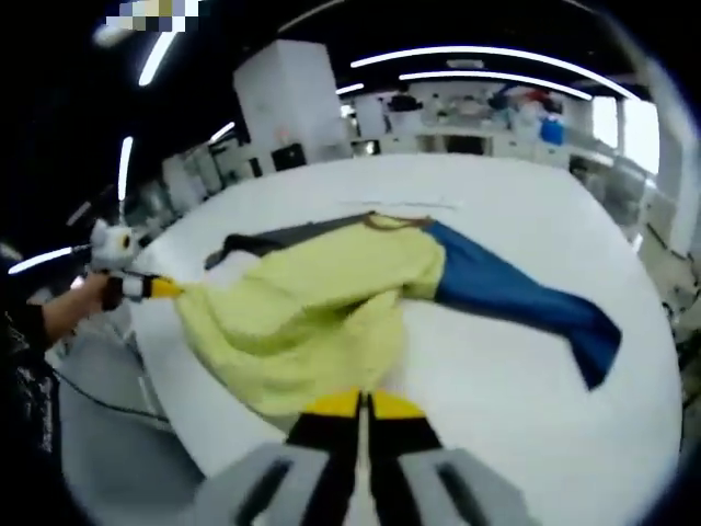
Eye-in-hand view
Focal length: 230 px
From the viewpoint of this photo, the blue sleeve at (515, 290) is 23.0 cm away.
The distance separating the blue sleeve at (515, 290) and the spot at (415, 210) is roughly 28.3 cm.
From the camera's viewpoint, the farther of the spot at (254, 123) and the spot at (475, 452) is the spot at (254, 123).
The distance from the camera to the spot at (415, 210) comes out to 45.2 cm.
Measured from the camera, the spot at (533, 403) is 13.9 cm away.
